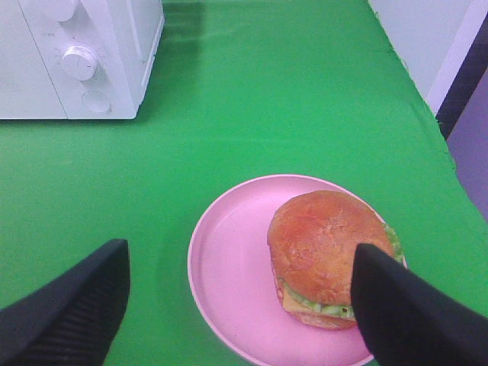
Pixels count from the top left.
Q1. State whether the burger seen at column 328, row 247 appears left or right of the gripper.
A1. right

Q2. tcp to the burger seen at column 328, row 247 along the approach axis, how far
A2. 151 millimetres

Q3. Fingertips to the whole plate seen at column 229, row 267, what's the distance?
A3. 268 millimetres

